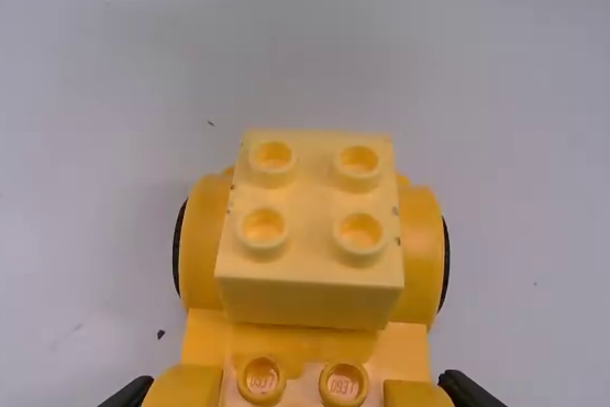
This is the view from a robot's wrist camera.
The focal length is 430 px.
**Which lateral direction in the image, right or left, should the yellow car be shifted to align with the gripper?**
left

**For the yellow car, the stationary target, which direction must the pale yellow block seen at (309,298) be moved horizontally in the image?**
right

